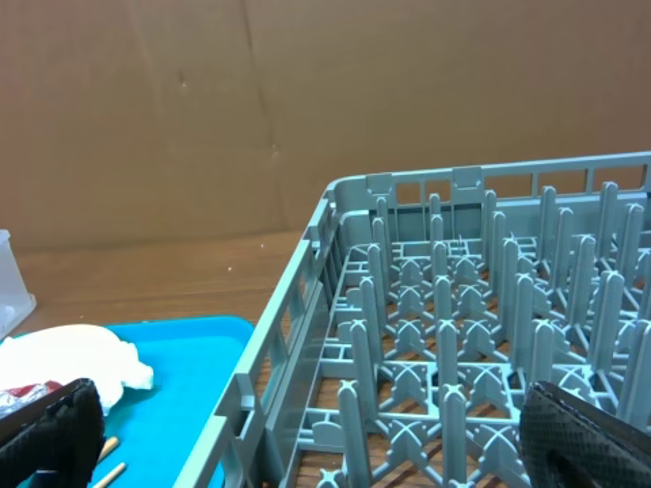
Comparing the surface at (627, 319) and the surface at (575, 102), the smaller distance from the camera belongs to the surface at (627, 319).
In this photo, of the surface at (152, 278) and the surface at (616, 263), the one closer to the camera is the surface at (616, 263).
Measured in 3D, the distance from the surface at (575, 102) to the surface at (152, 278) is 580 mm.
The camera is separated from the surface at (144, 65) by 573 mm.
